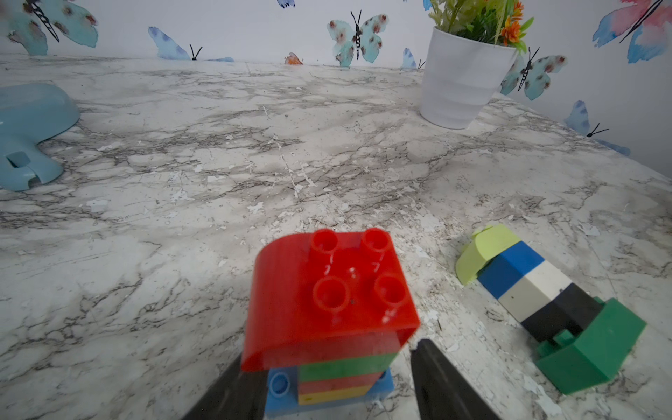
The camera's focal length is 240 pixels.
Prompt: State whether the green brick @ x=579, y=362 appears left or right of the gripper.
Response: right

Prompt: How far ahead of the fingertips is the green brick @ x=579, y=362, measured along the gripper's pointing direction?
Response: 0.020 m

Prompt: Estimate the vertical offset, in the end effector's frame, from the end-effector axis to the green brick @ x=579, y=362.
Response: down by 0.041 m

